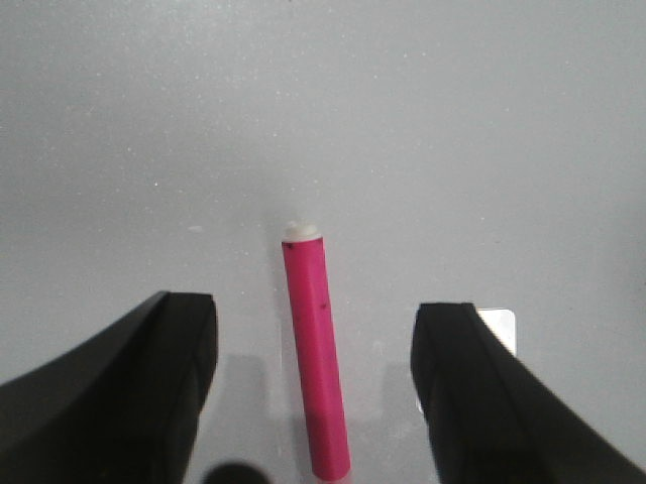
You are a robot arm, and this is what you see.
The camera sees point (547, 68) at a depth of 20.6 centimetres.
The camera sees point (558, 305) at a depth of 21.3 centimetres.
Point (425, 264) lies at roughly 20.4 centimetres from the camera.
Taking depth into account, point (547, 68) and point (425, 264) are 9.6 centimetres apart.
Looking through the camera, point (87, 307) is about 18.9 centimetres away.
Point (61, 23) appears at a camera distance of 18.3 centimetres.
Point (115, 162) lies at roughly 18.8 centimetres from the camera.
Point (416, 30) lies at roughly 19.9 centimetres from the camera.
